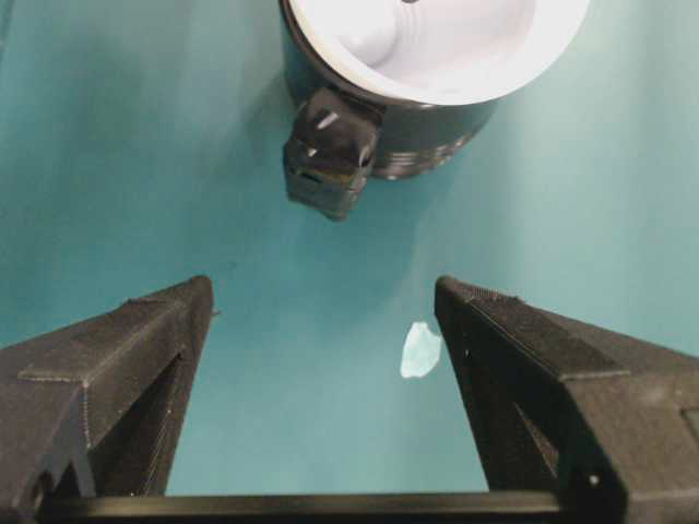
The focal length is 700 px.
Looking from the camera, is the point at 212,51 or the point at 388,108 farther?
the point at 212,51

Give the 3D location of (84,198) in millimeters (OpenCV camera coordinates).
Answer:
(-87, -21, 240)

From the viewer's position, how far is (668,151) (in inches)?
9.88

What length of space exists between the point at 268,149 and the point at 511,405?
0.470 ft

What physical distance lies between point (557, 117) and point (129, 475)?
0.643ft

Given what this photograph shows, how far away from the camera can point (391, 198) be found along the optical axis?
9.59 inches

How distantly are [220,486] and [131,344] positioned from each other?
0.123m

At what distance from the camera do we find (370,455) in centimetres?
22.4

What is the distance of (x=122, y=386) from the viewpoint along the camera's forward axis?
0.107 metres

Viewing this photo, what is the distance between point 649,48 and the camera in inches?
10.24

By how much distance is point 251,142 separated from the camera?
247 mm

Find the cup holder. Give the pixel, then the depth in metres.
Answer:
(431,138), 0.202 metres

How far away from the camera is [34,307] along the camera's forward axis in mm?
231

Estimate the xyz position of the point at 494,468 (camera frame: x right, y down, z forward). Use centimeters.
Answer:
(2.9, 3.9, 12.9)

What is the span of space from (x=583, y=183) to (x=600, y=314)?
1.85 inches

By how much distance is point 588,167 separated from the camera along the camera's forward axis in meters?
0.249

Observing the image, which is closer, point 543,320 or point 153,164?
point 543,320

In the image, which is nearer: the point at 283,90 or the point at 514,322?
the point at 514,322
